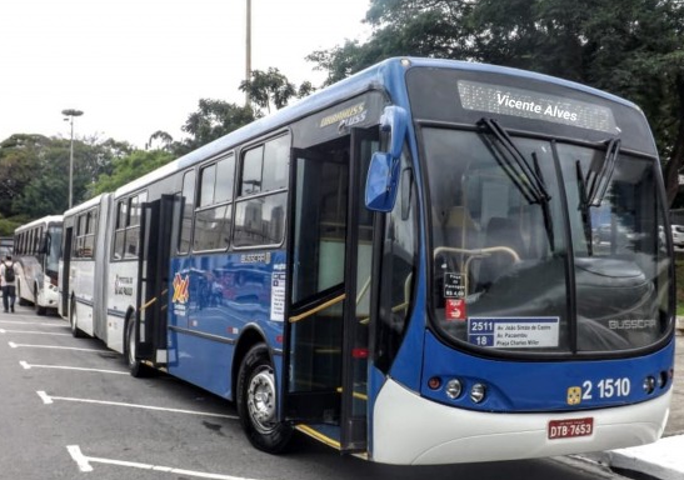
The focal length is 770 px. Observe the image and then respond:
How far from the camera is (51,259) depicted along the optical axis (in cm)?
2317

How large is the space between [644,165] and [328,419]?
10.3ft

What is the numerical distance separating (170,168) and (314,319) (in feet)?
16.2

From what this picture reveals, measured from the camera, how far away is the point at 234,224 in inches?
307

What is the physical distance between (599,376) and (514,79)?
7.21 ft

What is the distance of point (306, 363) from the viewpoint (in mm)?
6225

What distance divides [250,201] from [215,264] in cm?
108

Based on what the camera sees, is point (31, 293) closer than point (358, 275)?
No

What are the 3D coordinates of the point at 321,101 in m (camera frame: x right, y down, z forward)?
(-0.16, -1.14, 6.38)

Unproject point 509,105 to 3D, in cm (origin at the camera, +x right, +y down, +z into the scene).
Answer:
(119, -95, 548)

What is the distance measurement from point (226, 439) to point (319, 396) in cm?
188

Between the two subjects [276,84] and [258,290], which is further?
[276,84]

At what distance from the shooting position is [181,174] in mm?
9784

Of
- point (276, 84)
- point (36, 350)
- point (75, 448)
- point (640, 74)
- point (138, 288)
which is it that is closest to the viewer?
point (75, 448)

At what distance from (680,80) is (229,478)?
21.3 m

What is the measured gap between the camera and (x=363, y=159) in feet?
18.1

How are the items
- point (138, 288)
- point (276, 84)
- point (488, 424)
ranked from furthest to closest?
1. point (276, 84)
2. point (138, 288)
3. point (488, 424)

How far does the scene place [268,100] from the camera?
2569cm

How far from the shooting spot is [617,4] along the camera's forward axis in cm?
2007

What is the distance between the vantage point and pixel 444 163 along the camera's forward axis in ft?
16.8

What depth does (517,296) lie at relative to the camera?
5.07 metres

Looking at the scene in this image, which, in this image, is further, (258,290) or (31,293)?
(31,293)

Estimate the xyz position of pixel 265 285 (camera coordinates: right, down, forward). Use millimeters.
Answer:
(-675, 404, 6841)
